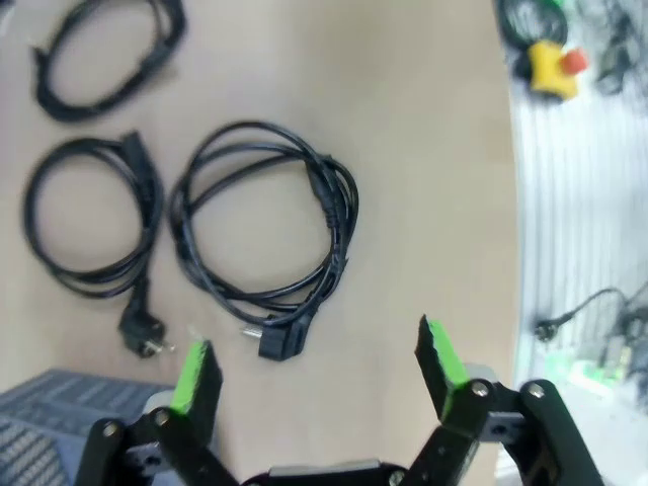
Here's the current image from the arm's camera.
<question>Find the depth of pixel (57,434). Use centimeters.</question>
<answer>About 18.1 cm.</answer>
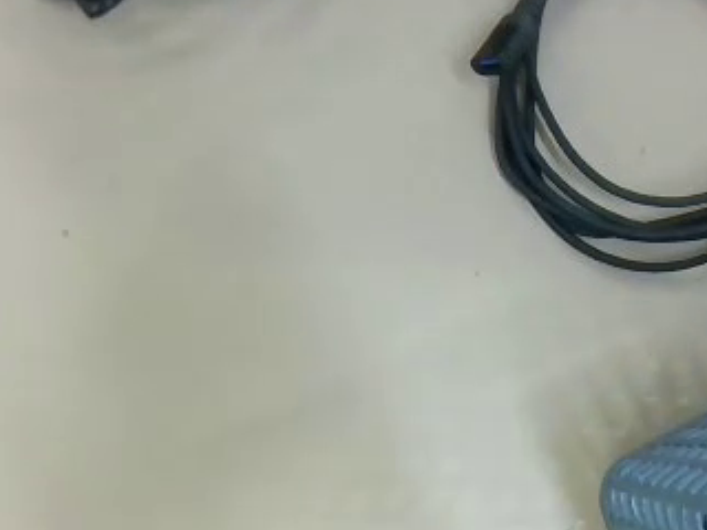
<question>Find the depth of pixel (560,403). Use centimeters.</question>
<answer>About 33.2 cm.</answer>
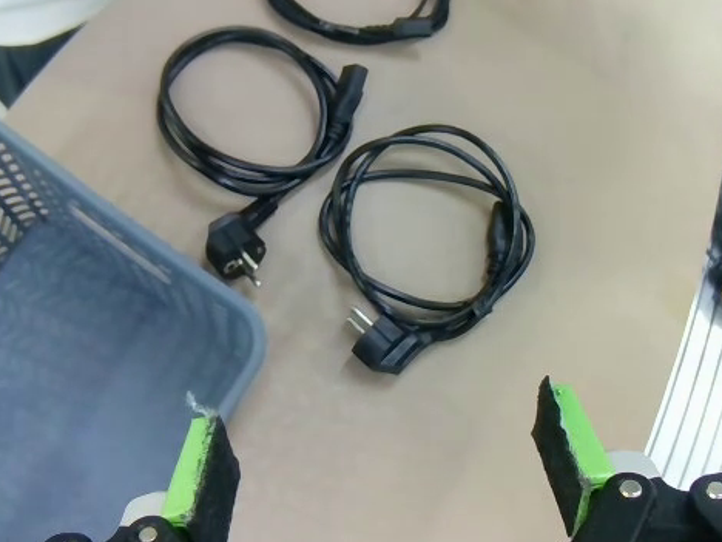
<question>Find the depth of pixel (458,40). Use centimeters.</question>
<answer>About 48.2 cm.</answer>
